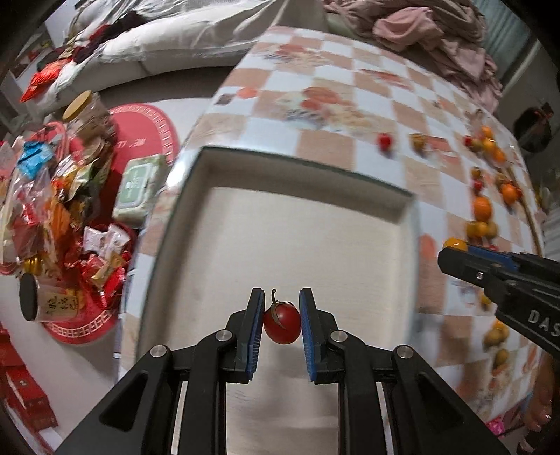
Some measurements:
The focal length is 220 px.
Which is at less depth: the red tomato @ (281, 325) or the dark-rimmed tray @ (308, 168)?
the red tomato

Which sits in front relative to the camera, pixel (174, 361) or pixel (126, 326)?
pixel (174, 361)

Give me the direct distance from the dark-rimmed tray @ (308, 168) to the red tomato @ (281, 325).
136 mm

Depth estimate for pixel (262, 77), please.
262 mm

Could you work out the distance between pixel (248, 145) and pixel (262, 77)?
148 mm

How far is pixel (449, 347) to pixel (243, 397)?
228 mm

